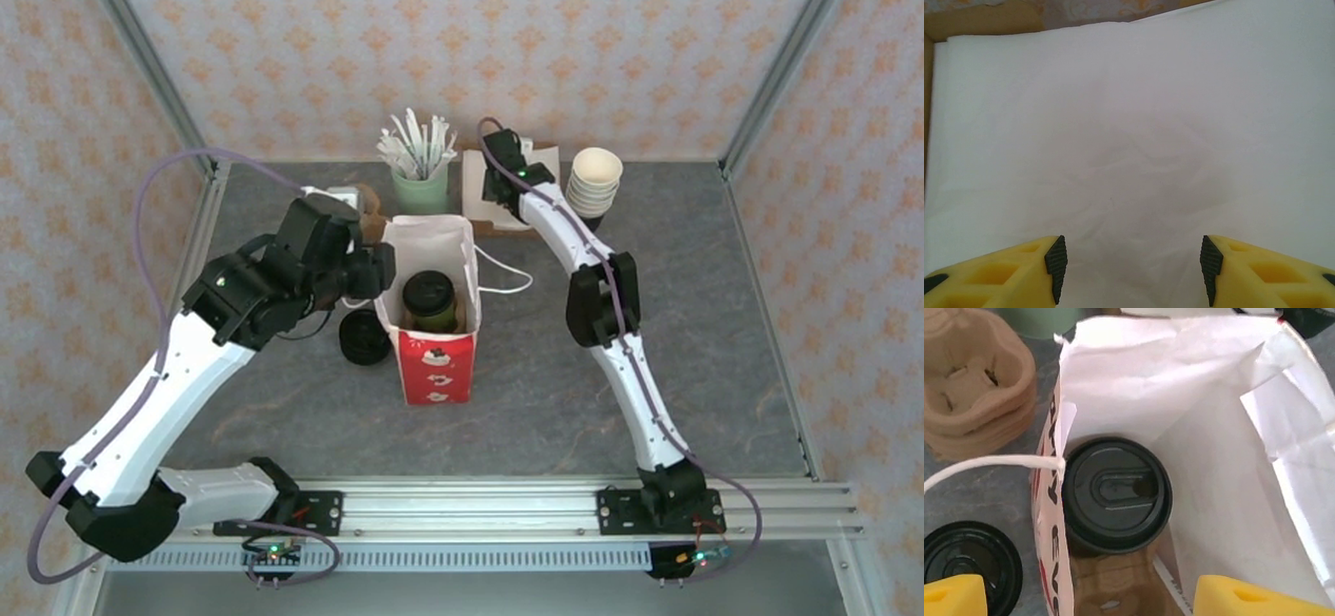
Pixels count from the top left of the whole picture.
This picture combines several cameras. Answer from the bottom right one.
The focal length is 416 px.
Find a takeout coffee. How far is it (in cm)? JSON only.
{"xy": [1116, 497], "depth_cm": 29.9}
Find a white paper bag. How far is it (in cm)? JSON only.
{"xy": [1227, 419], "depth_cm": 26.5}
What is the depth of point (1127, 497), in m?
0.300
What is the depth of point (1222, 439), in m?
0.275
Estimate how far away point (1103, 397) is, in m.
0.259
